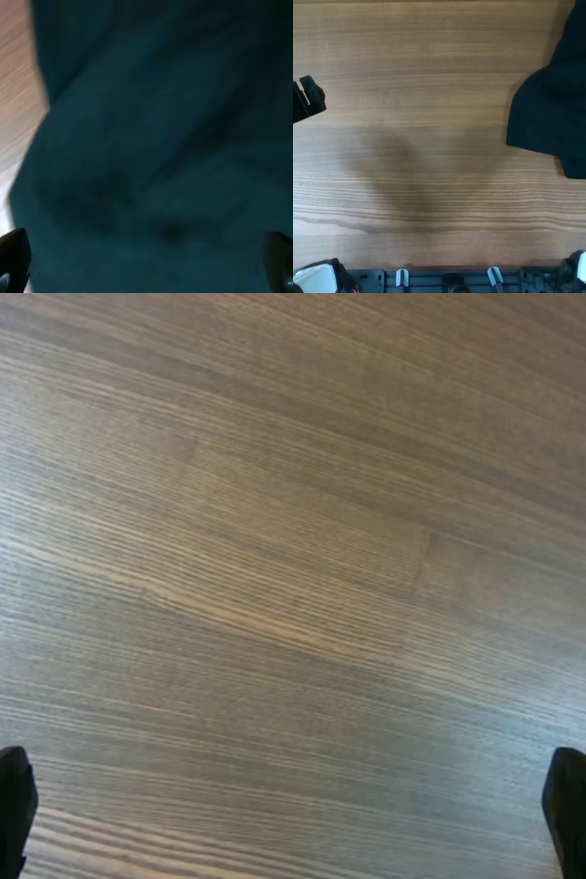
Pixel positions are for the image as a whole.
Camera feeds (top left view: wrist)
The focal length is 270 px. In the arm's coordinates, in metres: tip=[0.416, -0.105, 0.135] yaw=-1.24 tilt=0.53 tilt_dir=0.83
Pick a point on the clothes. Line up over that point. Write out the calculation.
Clothes: pixel (202, 138)
Going straight down, the gripper lands at: (196, 190)
Offset right in the image ~ 0.006 m
Offset up in the image ~ 0.045 m
Image right, in the arm's axes = (cos(yaw), sin(yaw)) = (cos(-1.24), sin(-1.24)) = (0.325, -0.946)
Image up, in the arm's axes = (-sin(yaw), cos(yaw)) = (0.946, 0.325)
Move = offset right * image right + offset up * image up = 0.006 * (0.325, -0.946) + 0.045 * (0.946, 0.325) = (0.045, 0.009) m
Target = tip + move = (0.416, -0.105) + (0.045, 0.009) = (0.461, -0.096) m
Length of the move = sqrt(0.045**2 + 0.009**2) = 0.046 m
Lined up already (within 0.02 m)? 0.046 >= 0.02, so no
